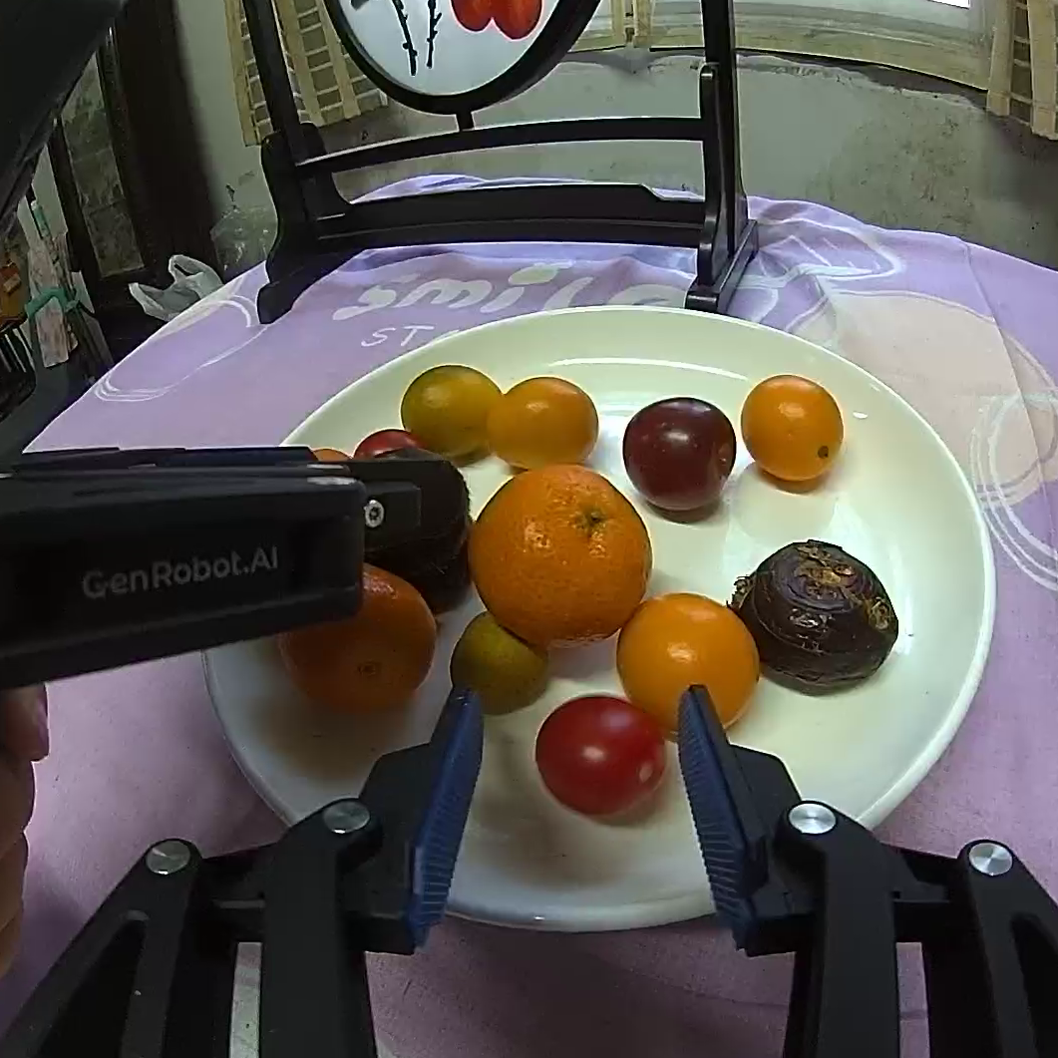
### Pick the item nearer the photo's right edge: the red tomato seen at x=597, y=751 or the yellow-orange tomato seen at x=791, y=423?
the yellow-orange tomato

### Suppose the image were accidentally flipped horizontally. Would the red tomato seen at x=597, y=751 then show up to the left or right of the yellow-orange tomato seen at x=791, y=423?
right

